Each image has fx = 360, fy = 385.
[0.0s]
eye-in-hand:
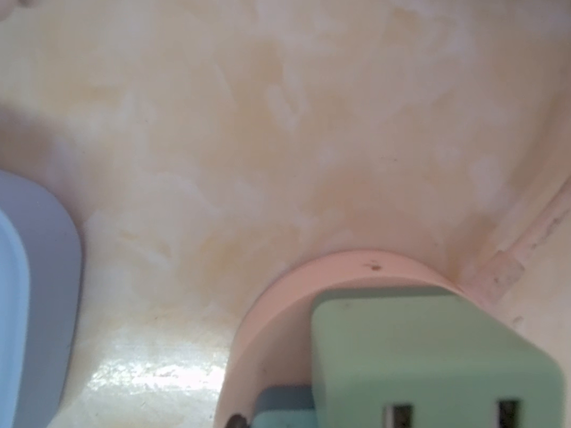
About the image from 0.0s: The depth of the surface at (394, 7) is 11 centimetres.
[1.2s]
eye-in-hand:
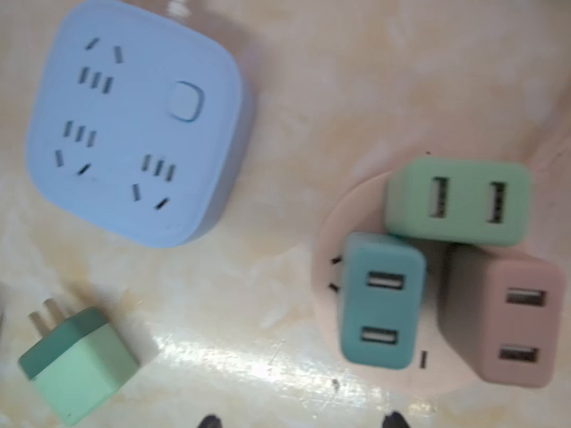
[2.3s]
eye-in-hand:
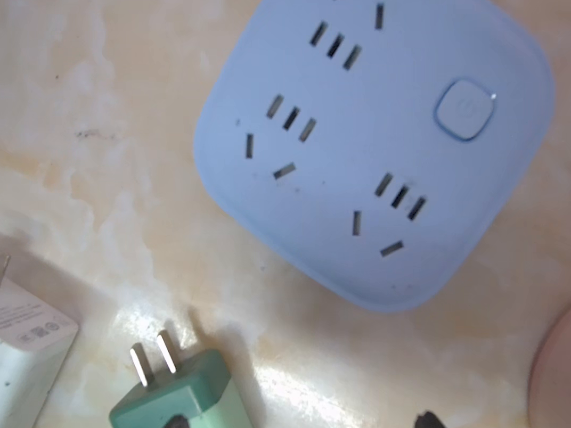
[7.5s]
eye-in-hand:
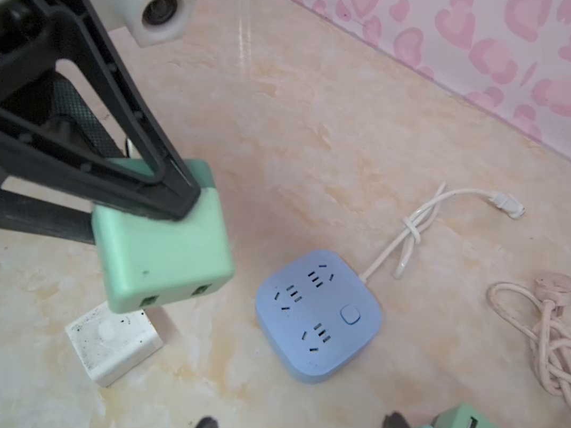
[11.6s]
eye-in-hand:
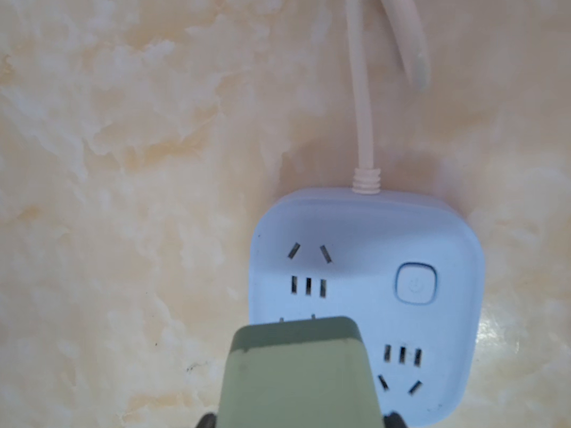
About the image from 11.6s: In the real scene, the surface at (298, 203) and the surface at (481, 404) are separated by 14 centimetres, point to point.
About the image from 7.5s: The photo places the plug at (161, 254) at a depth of 12 centimetres.
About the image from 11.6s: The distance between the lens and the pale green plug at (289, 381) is 9 centimetres.
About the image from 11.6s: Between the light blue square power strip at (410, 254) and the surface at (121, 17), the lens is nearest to the light blue square power strip at (410, 254).
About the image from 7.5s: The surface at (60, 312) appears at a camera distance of 33 centimetres.
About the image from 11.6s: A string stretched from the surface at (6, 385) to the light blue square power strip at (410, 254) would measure 30 centimetres.
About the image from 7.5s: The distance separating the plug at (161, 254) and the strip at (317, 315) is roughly 22 centimetres.
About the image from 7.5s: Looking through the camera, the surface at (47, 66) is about 12 centimetres away.
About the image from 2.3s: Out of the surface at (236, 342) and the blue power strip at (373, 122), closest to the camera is the blue power strip at (373, 122).
